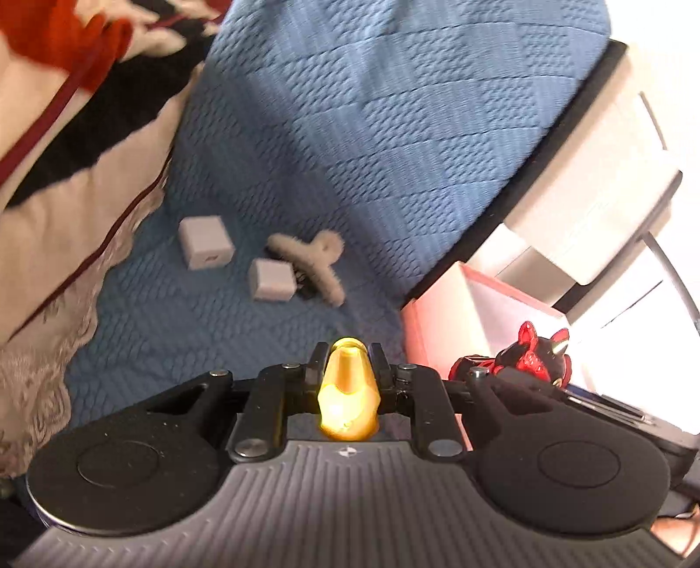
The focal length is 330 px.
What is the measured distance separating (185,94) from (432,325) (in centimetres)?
36.2

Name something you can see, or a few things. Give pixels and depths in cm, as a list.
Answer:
- fluffy beige hair clip (315, 262): 34.9 cm
- blue bedspread (350, 131): 29.0 cm
- box (442, 315): 34.9 cm

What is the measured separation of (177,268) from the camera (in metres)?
0.286

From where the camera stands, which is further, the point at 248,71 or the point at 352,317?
the point at 352,317

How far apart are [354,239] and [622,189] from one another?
388mm

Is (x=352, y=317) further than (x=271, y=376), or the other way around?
(x=352, y=317)

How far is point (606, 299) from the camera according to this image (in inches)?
20.02

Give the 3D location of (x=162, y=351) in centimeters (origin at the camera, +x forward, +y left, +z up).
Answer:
(23.3, 15.1, -6.0)

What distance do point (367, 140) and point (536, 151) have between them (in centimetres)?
18.5

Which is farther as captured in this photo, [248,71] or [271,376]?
[248,71]

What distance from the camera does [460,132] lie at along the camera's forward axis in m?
0.284

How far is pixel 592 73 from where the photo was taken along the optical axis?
224 millimetres

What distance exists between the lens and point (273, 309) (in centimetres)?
32.0

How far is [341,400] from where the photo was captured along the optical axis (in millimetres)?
94

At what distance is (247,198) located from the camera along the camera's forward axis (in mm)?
324

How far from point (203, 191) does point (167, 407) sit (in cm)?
29.5

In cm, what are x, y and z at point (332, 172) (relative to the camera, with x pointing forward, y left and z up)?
(31.5, 1.5, 10.4)

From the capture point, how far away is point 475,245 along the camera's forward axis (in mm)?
365
